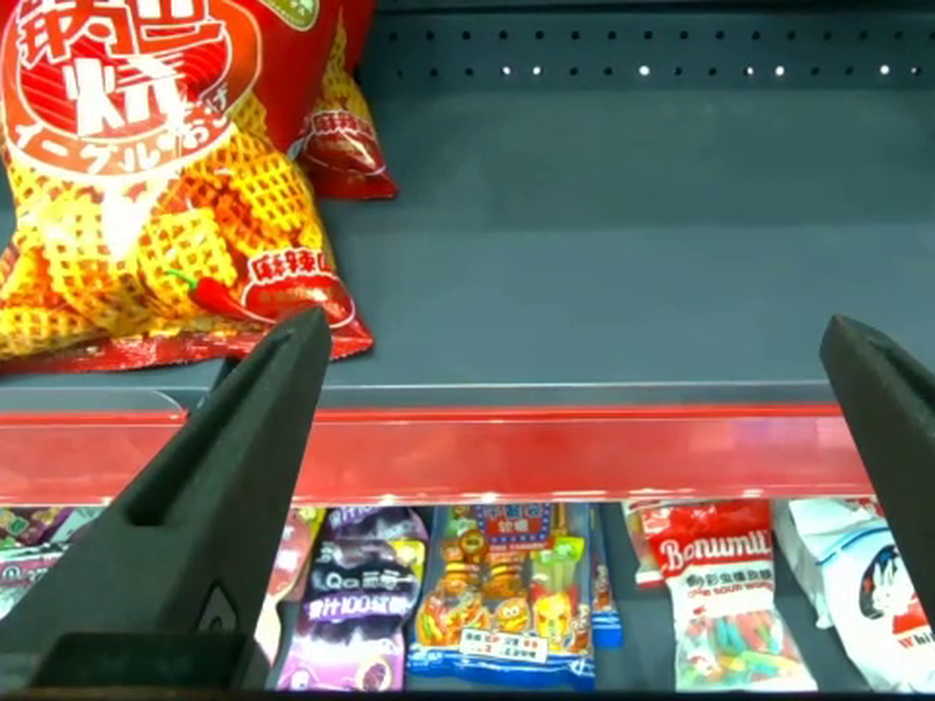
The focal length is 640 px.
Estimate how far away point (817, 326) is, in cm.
24.7
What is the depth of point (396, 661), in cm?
48.3
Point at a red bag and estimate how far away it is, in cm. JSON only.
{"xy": [143, 176], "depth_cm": 20.3}
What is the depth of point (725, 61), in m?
0.396
